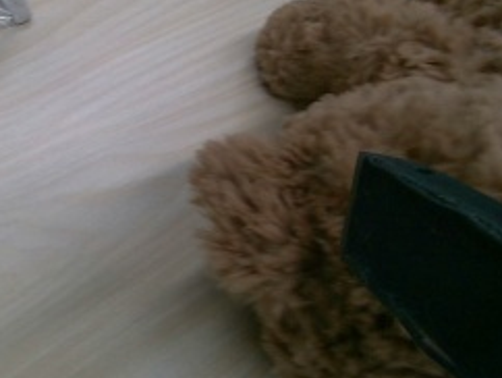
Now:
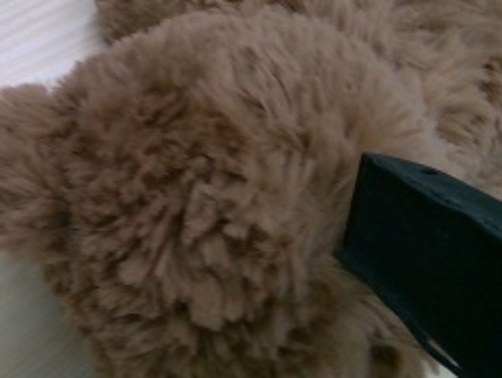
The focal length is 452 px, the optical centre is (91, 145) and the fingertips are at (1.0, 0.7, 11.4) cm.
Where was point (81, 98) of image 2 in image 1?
[324, 155]
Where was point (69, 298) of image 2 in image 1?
[318, 341]
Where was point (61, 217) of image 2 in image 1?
[302, 263]
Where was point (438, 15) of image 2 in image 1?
out of view
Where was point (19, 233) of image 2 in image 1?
[270, 276]
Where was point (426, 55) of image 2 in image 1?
out of view
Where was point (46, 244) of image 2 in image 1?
[289, 287]
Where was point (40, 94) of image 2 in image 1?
[267, 146]
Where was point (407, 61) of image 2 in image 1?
out of view
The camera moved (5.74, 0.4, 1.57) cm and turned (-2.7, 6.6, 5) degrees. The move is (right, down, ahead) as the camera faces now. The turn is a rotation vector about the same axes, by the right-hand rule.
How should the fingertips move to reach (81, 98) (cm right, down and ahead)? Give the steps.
Same point in image 1: (324, 155)
Lens distortion: small
Corrected for the turn = (324, 155) rotated by (2.7, -6.6, -5) degrees = (261, 117)
Disparity in x = 261 - 81 = 180 px
Pixels from centre = 261 - 91 = 170 px
Depth = (focal length * move right - pixels from centre * move ahead) / disparity = (452 * 5.74 - 170 * 1.57) / 180 = (2594.48 - 266.9) / 180 = 2327.58 / 180 = 12.9 cm
Right of the camera = (x - centre x) * depth / focal length = (81 - 91) * 12.9 / 452 = -0.3 cm
Down from the camera = (y - centre y) * depth / focal length = (98 - 145) * 12.9 / 452 = -1.3 cm
From the fingertips = (right, down, depth) - fingertips = (-0.3, -1.3, 12.9) - (1.0, 0.7, 11.4) = (-1.3, -2.0, 1.5) cm
Would the fingertips close on that exact spot? no
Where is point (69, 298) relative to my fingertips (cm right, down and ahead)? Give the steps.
Same point in image 1: (318, 341)
Lens distortion: small
Corrected for the turn = (318, 341) rotated by (2.7, -6.6, -5) degrees = (267, 290)
Disparity in x = 267 - 69 = 198 px
Pixels from centre = 267 - 91 = 176 px
Depth = (focal length * move right - pixels from centre * move ahead) / disparity = (452 * 5.74 - 176 * 1.57) / 198 = (2594.48 - 276.32) / 198 = 2318.16 / 198 = 11.7 cm
Right of the camera = (x - centre x) * depth / focal length = (69 - 91) * 11.7 / 452 = -0.6 cm
Down from the camera = (y - centre y) * depth / focal length = (298 - 145) * 11.7 / 452 = 4.0 cm
From the fingertips = (right, down, depth) - fingertips = (-0.6, 4.0, 11.7) - (1.0, 0.7, 11.4) = (-1.6, 3.3, 0.3) cm
Would the fingertips close on that exact spot? no
